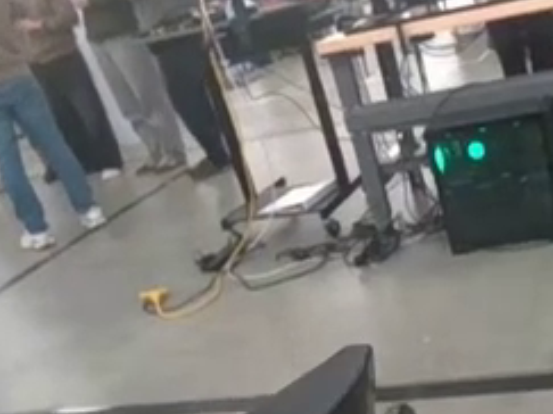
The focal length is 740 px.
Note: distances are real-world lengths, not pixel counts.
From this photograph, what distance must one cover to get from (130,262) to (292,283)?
42.39 inches

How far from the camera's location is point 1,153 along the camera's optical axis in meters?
4.067

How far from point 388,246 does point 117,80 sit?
206.6 centimetres

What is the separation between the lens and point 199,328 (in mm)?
2738

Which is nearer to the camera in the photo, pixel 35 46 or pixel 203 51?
pixel 203 51

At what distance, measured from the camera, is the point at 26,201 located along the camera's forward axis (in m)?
4.117

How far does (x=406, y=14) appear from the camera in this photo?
2747 mm

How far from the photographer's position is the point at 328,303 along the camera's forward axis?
2.594 m

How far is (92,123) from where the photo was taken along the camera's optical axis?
4.412m

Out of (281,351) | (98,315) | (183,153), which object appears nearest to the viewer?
(281,351)

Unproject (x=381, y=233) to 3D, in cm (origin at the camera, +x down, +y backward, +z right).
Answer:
(10.2, -290.1, 41.3)

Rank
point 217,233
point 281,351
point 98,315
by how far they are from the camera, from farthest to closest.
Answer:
1. point 217,233
2. point 98,315
3. point 281,351

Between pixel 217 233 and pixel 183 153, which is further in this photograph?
pixel 183 153

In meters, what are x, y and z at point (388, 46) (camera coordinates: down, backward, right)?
(-0.608, -2.811, 0.424)

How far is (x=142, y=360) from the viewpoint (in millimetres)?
2618

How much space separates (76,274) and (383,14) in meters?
1.874

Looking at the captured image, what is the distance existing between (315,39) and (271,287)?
3.116 ft

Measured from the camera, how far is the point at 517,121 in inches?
94.84

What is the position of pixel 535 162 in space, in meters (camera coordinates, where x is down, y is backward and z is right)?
(-0.157, -2.429, 0.882)

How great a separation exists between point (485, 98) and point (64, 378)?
1713 mm

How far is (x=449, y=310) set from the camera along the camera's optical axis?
7.450ft

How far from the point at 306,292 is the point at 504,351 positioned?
949mm

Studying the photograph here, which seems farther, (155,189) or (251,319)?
(155,189)
